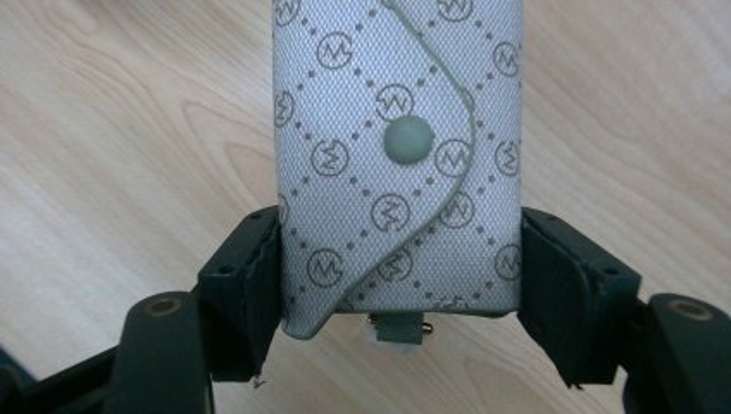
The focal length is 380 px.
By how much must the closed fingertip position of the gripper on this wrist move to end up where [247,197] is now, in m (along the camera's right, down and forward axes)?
(-0.062, -0.011, 0.059)

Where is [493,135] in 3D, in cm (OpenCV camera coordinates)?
(2.8, -1.6, 8.2)

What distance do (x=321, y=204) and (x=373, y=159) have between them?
0.59 inches

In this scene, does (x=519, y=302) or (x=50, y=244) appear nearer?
(x=519, y=302)

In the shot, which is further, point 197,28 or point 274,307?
point 197,28

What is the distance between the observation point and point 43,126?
6.70 inches

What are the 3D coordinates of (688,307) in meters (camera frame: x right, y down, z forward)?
(0.056, 0.017, 0.064)

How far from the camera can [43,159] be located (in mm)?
170

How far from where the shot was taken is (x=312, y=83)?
3.17 inches

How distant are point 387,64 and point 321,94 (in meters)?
0.015

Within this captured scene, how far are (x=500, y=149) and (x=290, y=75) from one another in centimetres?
4.9

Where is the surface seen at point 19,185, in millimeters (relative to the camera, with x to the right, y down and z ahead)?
(-156, -10, 169)

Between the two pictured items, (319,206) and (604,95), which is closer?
(319,206)

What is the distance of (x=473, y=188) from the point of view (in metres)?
0.082

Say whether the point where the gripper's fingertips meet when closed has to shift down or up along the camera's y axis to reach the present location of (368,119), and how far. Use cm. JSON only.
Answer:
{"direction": "up", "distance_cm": 2.5}

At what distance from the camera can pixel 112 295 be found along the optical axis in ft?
0.550

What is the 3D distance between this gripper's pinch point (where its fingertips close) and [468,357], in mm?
93

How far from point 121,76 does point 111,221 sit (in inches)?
2.64

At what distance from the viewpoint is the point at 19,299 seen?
0.547 feet

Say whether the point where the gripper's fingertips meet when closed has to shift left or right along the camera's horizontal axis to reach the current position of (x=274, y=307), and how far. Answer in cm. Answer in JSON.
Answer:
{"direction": "left", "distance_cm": 2.9}

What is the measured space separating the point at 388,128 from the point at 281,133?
0.079ft

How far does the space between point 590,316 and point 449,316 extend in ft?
0.355

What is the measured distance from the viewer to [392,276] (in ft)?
0.278

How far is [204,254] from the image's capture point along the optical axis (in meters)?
0.169

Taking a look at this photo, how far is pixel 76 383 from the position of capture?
61 millimetres
